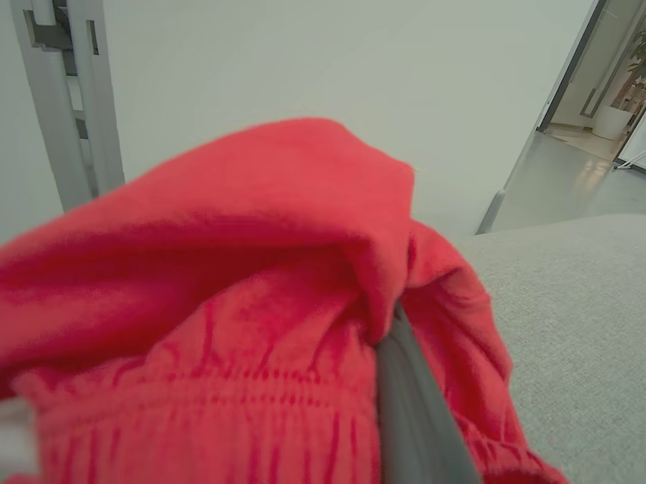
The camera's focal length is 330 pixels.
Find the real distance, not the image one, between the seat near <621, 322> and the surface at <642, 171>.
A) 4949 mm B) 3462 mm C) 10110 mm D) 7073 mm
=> B)
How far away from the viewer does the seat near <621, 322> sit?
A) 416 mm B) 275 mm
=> B)
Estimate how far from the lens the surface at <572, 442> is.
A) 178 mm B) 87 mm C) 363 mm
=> A)
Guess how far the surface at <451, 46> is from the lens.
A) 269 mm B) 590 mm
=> B)
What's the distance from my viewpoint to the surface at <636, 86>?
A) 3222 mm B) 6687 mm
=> A)
